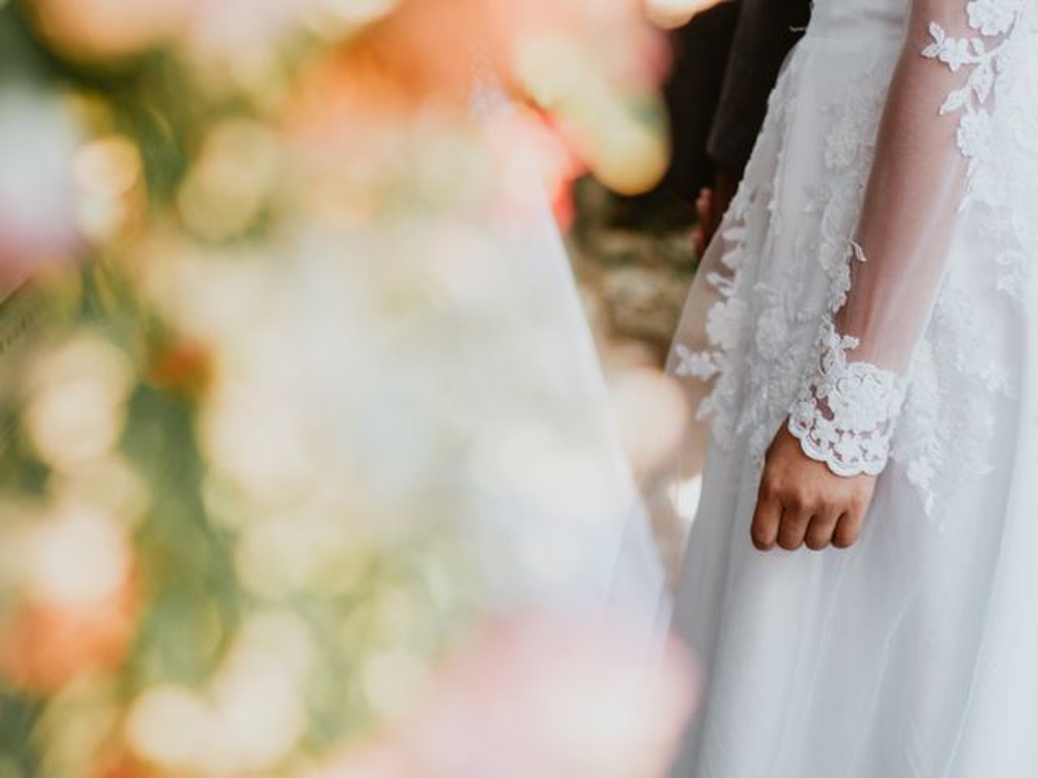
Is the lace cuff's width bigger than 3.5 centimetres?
yes
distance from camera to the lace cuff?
Along the camera's viewing axis, the lace cuff is 130 centimetres out.
